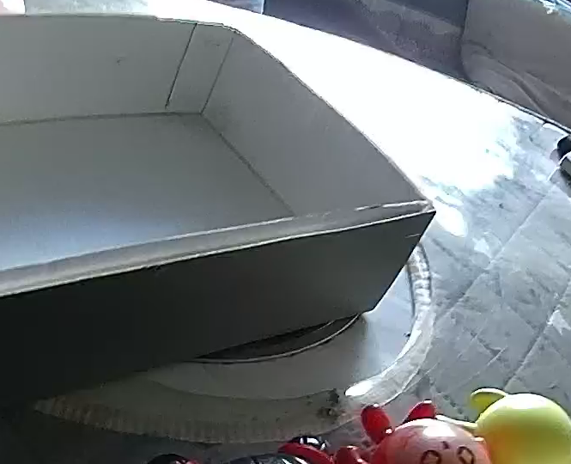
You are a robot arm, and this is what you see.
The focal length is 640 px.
From the camera's viewpoint, the farther of the spot at pixel 203,42 and the spot at pixel 329,295 is the spot at pixel 203,42.
Looking at the spot at pixel 476,189 and the spot at pixel 98,61, the one further back is the spot at pixel 476,189.
Of the spot at pixel 14,151 and the spot at pixel 499,64, the shallower in depth is the spot at pixel 14,151.
The distance between the camera and the spot at pixel 133,132 comes out to 36.8 centimeters.
Measured in 3D, the distance from the spot at pixel 499,64 to the spot at pixel 476,189 is 163.7 centimeters.
The 3D distance between the spot at pixel 133,132 and the spot at pixel 329,295 comes to 16.1 centimeters.
